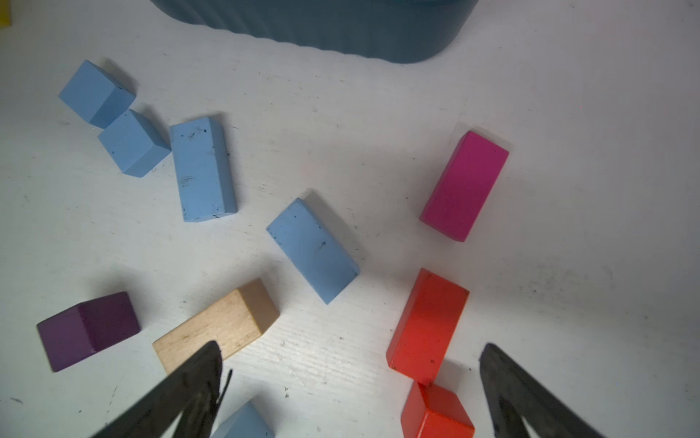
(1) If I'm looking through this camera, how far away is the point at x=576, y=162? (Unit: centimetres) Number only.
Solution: 16.7
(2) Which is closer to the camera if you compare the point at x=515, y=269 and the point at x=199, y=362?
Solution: point at x=199, y=362
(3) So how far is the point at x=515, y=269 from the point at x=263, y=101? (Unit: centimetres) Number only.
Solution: 20.5
